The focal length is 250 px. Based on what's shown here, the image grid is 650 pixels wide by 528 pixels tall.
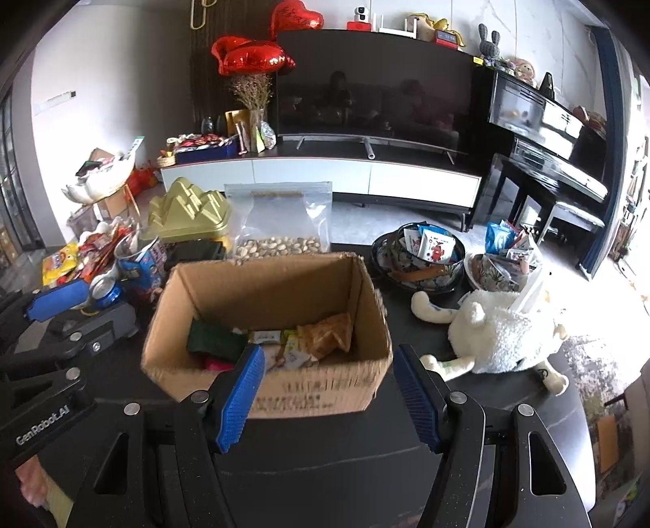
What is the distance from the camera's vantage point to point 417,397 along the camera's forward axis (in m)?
0.080

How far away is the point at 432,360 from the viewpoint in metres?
0.314

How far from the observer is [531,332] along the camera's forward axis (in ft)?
0.926

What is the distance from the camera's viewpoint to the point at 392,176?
124.0 centimetres

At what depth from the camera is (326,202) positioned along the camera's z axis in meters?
0.436

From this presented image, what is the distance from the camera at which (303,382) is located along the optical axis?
20.7 cm

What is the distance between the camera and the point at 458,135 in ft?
4.189

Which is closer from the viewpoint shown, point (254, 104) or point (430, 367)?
point (430, 367)

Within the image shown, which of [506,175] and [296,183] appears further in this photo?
[506,175]

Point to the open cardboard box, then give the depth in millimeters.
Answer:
(267, 325), 368 millimeters

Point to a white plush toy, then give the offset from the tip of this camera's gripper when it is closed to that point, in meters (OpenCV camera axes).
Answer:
(499, 337), offset (0.238, 0.044, 0.156)

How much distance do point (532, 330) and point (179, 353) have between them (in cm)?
49.4

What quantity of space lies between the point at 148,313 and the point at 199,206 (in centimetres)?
23.6

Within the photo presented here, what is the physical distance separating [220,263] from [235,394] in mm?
237

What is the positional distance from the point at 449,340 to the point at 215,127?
1.763 m

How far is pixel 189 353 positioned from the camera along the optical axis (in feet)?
0.932

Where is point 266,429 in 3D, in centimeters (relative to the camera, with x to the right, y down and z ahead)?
(-8.2, 19.5, 27.9)

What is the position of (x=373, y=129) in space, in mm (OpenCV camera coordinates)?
(273, -926, 1327)

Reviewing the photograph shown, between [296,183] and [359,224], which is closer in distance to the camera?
[296,183]
